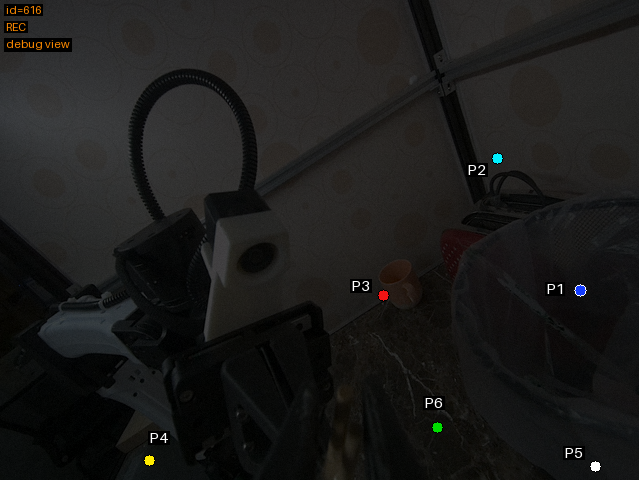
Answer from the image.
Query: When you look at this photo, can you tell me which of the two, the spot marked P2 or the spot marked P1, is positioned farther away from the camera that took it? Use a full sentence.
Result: Of the spot marked P2 and the spot marked P1, the one with the larger depth is the spot marked P2.
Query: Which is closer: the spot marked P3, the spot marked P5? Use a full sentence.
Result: In the comparison between the spot marked P3 and the spot marked P5, the closer to the camera is the spot marked P5.
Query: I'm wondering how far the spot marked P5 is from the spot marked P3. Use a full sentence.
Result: From the spot marked P3 to the spot marked P5 it is 66.1 centimetres.
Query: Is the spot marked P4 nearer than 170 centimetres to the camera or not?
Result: yes
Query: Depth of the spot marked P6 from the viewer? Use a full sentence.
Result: As far as I can tell, the spot marked P6 is 43.6 centimetres from the camera.
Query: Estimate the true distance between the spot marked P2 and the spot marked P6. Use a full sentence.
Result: Taking depth into account, the spot marked P2 and the spot marked P6 are 56.2 centimetres apart.
